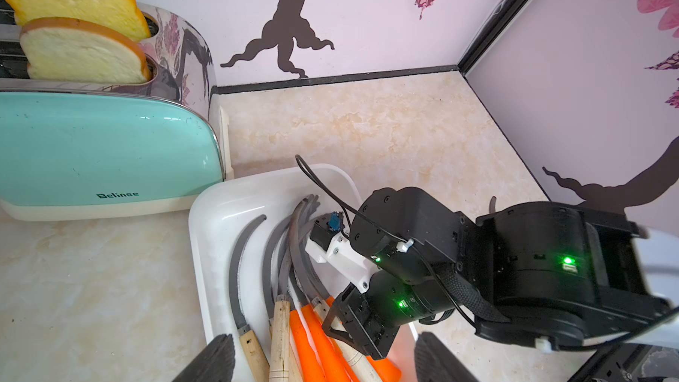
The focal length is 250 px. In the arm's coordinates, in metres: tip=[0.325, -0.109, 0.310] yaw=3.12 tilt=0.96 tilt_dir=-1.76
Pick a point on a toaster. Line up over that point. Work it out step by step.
Toaster: at (75, 151)
Where the gripper would land: (273, 344)
Offset right in the image: about -0.212 m
Offset up in the image: about 0.157 m
Image right, in the arm's axes = (cos(yaw), sin(yaw)) = (cos(3.12), sin(3.12)) = (-1.000, 0.022)
Image up, in the arm's axes = (-sin(yaw), cos(yaw)) = (-0.022, -1.000)
Move = offset right * image right + offset up * image up = -0.212 * (-1.000, 0.022) + 0.157 * (-0.022, -1.000) = (0.209, -0.162) m
Goal = tip + move = (0.325, -0.109) + (0.209, -0.162) = (0.534, -0.271) m
Distance to move = sqrt(0.209^2 + (-0.162)^2) = 0.264 m
Lined up before moving (within 0.02 m)? 0.264 >= 0.02, so no
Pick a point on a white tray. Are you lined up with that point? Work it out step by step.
White tray: at (235, 201)
Where the gripper would land: (273, 344)
Offset right in the image: about -0.072 m
Offset up in the image: about 0.180 m
Image right, in the arm's axes = (cos(yaw), sin(yaw)) = (cos(3.12), sin(3.12)) = (-1.000, 0.022)
Image up, in the arm's axes = (-sin(yaw), cos(yaw)) = (-0.022, -1.000)
Move = offset right * image right + offset up * image up = -0.072 * (-1.000, 0.022) + 0.180 * (-0.022, -1.000) = (0.068, -0.182) m
Goal = tip + move = (0.325, -0.109) + (0.068, -0.182) = (0.393, -0.291) m
Distance to move = sqrt(0.068^2 + (-0.182)^2) = 0.194 m
Lined up (within 0.02 m)? 0.194 >= 0.02, so no
